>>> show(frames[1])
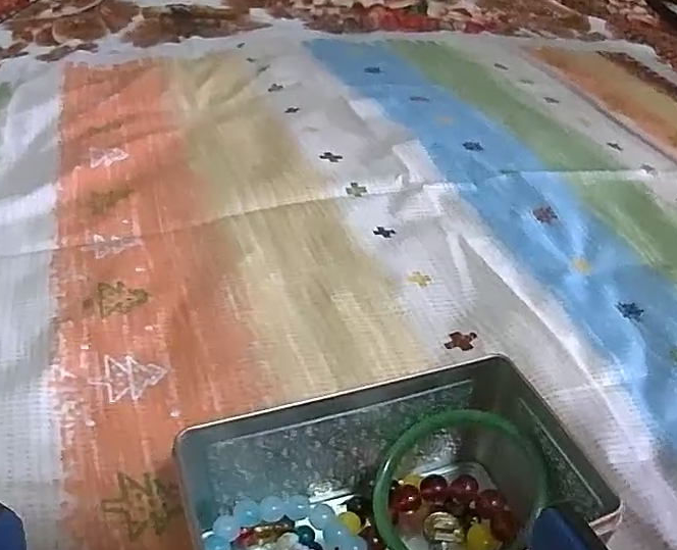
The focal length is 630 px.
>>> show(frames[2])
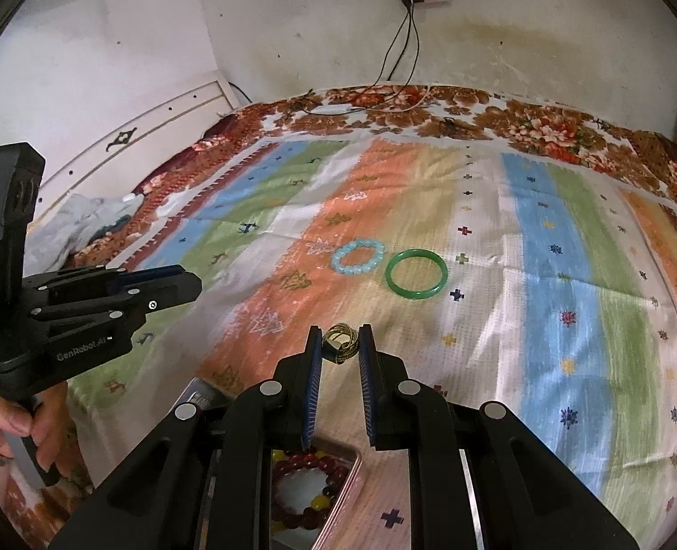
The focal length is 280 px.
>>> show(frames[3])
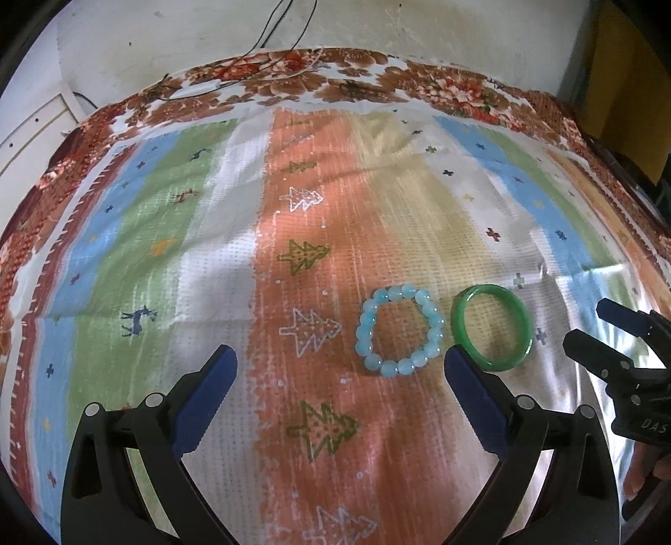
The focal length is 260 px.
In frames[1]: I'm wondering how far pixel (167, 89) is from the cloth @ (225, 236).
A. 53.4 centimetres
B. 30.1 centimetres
B. 30.1 centimetres
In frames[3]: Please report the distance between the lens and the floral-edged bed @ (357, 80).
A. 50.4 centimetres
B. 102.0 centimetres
A. 50.4 centimetres
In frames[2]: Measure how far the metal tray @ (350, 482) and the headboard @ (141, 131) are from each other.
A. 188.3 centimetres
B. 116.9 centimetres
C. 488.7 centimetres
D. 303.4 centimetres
B. 116.9 centimetres
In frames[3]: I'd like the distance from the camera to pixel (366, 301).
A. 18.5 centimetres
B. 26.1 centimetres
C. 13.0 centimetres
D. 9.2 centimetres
A. 18.5 centimetres
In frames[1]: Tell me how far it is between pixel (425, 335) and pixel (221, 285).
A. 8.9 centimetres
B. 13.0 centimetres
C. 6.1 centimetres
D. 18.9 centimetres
B. 13.0 centimetres
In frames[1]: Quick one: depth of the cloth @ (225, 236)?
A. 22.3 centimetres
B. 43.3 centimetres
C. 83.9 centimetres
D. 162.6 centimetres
B. 43.3 centimetres
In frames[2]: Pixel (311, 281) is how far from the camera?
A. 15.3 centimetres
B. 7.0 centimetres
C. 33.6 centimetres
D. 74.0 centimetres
C. 33.6 centimetres
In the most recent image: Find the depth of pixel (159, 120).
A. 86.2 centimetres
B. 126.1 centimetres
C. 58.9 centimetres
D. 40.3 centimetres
D. 40.3 centimetres
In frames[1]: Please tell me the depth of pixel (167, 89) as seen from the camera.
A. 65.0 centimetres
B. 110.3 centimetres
A. 65.0 centimetres
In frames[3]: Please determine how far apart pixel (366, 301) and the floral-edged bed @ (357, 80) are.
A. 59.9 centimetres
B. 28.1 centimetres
A. 59.9 centimetres
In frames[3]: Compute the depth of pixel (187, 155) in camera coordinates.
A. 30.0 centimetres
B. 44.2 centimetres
A. 30.0 centimetres
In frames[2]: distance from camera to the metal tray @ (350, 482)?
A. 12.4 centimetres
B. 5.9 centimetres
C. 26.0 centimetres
A. 12.4 centimetres
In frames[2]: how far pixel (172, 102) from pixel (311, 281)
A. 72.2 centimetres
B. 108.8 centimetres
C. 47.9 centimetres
B. 108.8 centimetres
